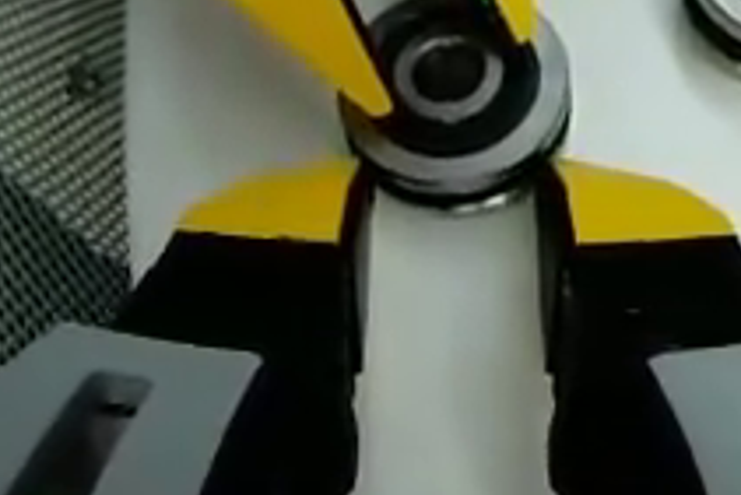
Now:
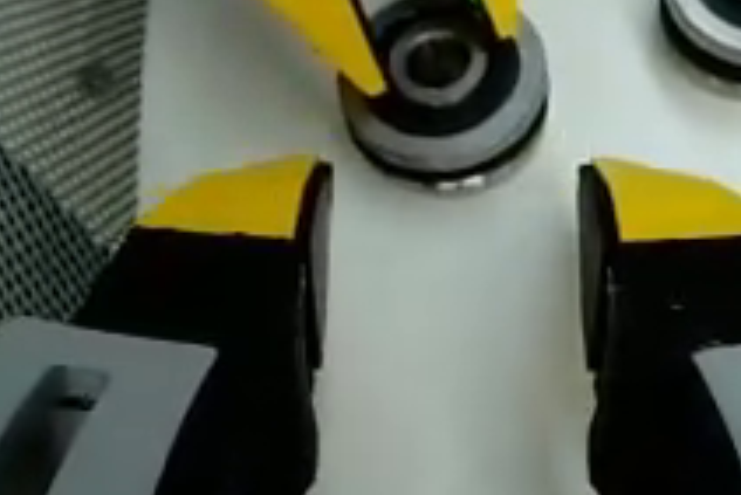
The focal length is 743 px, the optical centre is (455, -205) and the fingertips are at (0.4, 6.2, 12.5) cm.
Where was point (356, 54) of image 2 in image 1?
[355, 69]
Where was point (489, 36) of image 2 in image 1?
[505, 42]
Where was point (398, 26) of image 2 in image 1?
[401, 32]
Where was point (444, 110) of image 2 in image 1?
[459, 126]
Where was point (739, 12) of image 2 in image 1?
out of view
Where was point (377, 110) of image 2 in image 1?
[384, 130]
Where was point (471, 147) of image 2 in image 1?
[491, 165]
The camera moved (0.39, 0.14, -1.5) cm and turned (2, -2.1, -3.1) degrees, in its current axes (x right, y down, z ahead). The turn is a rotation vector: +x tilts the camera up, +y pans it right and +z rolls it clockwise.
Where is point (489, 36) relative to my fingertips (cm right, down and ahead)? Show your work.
Match in image 1: (505, 42)
Lens distortion: small
With the camera's turn undone = (505, 42) rotated by (-2, 2.1, 3.1) degrees = (519, 75)
Disparity in y = 75 − 36 = 39 px
Pixels from centre = 75 − (-205) = 280 px
Depth = (focal length × move down − pixels from centre × move ahead) ÷ disparity = (743 × 0.14 − 280 × (-1.5)) ÷ 39 = (104.02 − (-420)) ÷ 39 = 524.02 ÷ 39 = 13.4 cm
Right of the camera ≈ 0.6 cm
Down from the camera ≈ 4.5 cm
Offset = (right, down, depth) − fingertips = (0.6, 4.5, 13.4) − (0.4, 6.2, 12.5) = (0.2, -1.7, 0.9) cm
Would closing now pinch that exact spot? maybe
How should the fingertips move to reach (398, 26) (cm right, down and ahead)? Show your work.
Match in image 1: (401, 32)
Lens distortion: small
With the camera's turn undone = (401, 32) rotated by (-2, 2.1, 3.1) degrees = (414, 58)
Disparity in y = 58 − 26 = 32 px
Pixels from centre = 58 − (-205) = 263 px
Depth = (focal length × move down − pixels from centre × move ahead) ÷ disparity = (743 × 0.14 − 263 × (-1.5)) ÷ 32 = (104.02 − (-394.5)) ÷ 32 = 498.52 ÷ 32 = 15.6 cm
Right of the camera = (x − centre x) × depth ÷ focal length = (398 − 455) × 15.6 ÷ 743 = -1.2 cm
Down from the camera = (y − centre y) × depth ÷ focal length = (26 − (-205)) × 15.6 ÷ 743 = 4.9 cm
Offset = (right, down, depth) − fingertips = (-1.2, 4.9, 15.6) − (0.4, 6.2, 12.5) = (-1.6, -1.3, 3.1) cm
Would closing now pinch that exact spot? no
